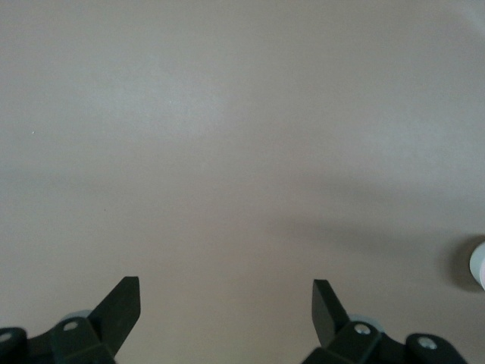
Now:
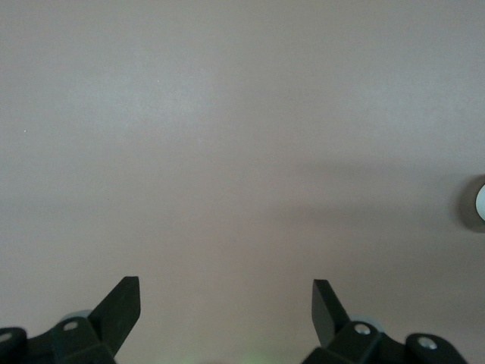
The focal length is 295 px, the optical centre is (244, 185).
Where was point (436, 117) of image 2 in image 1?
[439, 173]
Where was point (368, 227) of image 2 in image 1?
[360, 272]
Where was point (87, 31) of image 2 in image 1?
[109, 46]
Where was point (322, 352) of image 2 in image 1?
on the gripper
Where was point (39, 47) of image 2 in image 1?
[60, 55]
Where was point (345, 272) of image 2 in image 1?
hidden
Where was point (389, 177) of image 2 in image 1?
[386, 225]
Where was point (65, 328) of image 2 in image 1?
on the gripper
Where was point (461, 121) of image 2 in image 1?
[463, 180]
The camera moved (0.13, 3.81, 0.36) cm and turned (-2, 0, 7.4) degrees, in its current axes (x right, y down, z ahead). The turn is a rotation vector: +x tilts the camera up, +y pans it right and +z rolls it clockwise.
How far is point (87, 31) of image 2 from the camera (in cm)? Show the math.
Same point in image 1: (109, 46)
Lens distortion: small
Without the rotation = (109, 46) rotated by (2, 0, -7.4) degrees = (89, 52)
Shift in y = 52 - 31 = 21 px
Pixels from centre = 52 - 185 = -133 px
Depth = (focal length * move down - pixels from centre * move ahead) / shift = (295 * 3.81 - (-133) * 0.36) / 21 = (1123.95 - (-47.88)) / 21 = 1171.83 / 21 = 55.8 cm
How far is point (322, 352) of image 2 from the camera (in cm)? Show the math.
Same point in image 1: it moves with the camera, so can't triangulate
Estimated depth ≈ 8.7 cm
